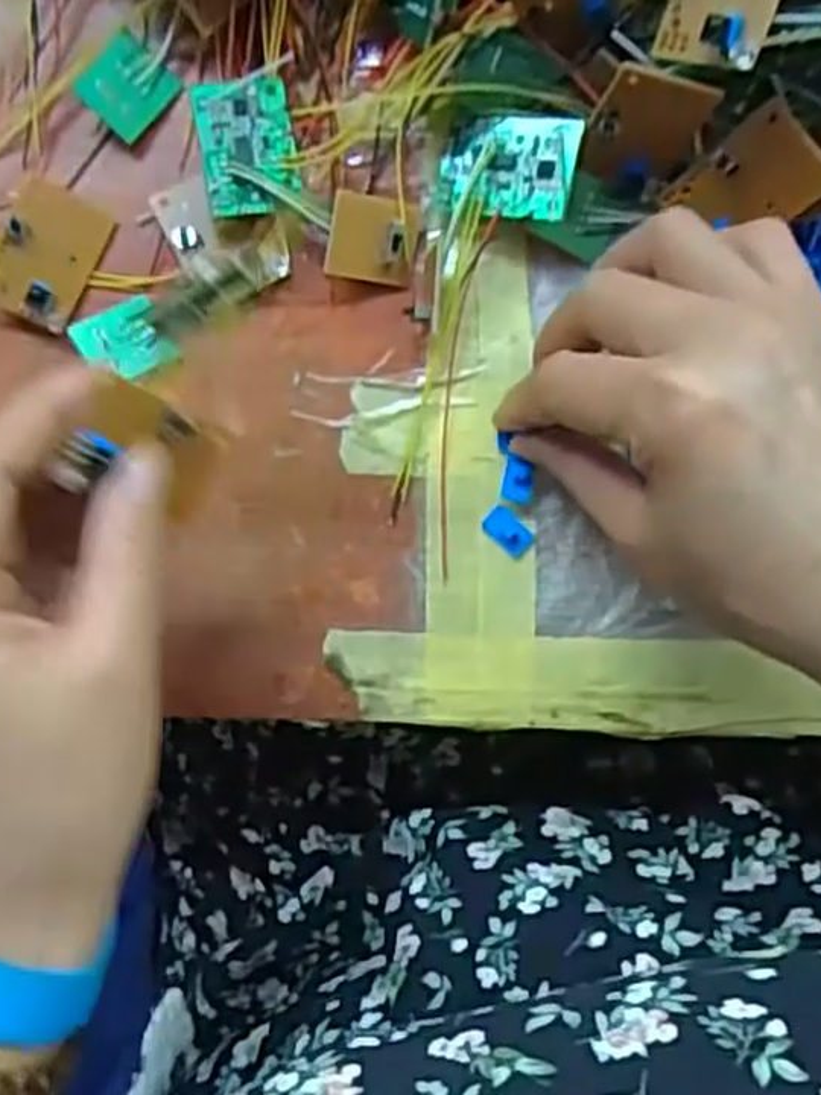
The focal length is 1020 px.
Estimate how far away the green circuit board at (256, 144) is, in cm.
33.1
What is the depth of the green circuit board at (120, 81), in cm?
34.3
